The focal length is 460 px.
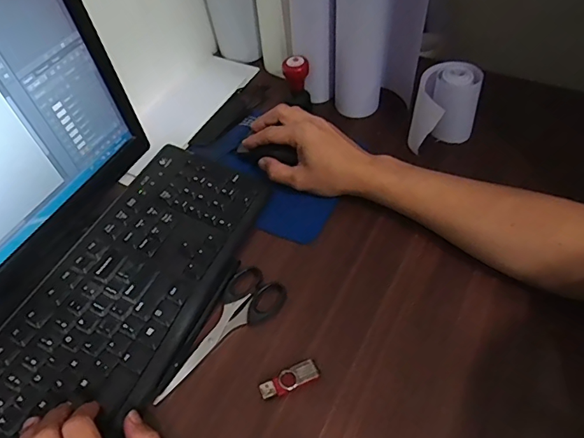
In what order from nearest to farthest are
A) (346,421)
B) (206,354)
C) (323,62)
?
(346,421)
(206,354)
(323,62)

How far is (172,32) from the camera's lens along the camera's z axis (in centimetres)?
64.5

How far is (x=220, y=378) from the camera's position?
15.93 inches

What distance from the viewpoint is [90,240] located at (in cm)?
47.8

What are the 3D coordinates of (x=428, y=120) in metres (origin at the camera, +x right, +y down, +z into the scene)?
(0.161, -0.116, 0.534)

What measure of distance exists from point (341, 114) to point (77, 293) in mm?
416

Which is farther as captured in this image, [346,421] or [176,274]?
[176,274]

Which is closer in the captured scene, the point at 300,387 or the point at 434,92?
the point at 300,387

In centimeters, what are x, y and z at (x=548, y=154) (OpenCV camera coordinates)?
(79.6, -20.1, 141.6)

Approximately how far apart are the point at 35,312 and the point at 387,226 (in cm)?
36.2

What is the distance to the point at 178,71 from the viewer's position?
66.0 cm

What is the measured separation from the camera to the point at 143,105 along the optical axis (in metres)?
0.64

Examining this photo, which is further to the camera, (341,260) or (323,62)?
(323,62)

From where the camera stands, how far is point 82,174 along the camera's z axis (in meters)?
0.43

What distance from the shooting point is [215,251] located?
480 mm

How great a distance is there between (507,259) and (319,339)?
0.649 feet

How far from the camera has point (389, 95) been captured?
2.110 ft

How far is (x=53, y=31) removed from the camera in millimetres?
365

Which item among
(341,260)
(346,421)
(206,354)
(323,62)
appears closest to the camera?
(346,421)

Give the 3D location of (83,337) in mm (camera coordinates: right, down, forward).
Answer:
(-192, 109, 417)

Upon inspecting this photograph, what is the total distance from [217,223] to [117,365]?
0.567 ft

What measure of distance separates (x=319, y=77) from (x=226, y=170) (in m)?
0.20

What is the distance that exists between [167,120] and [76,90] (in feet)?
0.83
